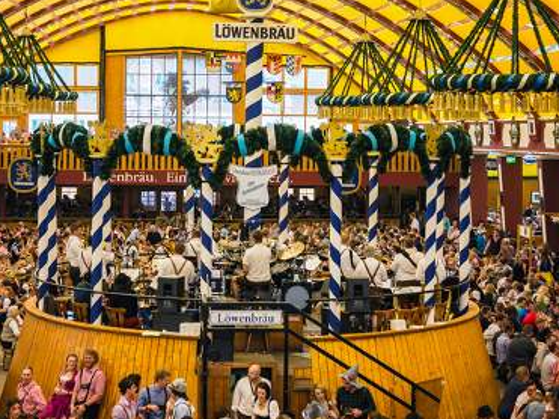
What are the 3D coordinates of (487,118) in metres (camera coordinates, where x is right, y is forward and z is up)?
(6.56, 35.38, 2.88)

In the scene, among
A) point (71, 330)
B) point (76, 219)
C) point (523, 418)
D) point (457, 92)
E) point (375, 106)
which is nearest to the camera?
point (523, 418)

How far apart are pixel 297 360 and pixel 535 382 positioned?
3792mm

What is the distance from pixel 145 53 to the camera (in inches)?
1832

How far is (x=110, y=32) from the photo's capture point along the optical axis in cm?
4644

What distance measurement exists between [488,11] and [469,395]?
687 centimetres

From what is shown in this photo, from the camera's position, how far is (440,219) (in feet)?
55.5

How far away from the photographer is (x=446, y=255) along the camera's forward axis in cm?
2693

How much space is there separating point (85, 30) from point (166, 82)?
13.1 feet

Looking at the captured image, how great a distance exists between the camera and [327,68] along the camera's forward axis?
158 ft

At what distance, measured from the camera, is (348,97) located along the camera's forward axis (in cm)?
2990

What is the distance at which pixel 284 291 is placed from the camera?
15.7m

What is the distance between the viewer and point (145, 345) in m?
14.1

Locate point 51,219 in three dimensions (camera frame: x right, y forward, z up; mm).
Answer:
(-3425, 16696, -147)

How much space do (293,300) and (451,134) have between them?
11.7 ft

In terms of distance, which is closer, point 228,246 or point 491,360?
point 491,360

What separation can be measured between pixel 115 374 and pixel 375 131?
5.07 metres

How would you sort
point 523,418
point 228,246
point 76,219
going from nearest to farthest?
point 523,418, point 228,246, point 76,219

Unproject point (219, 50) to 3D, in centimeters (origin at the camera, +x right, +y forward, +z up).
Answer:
(-250, 4625, 660)

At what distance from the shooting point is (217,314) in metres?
13.0

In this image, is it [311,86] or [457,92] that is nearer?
[457,92]

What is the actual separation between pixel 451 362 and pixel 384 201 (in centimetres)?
2983

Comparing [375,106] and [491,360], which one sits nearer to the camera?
[491,360]
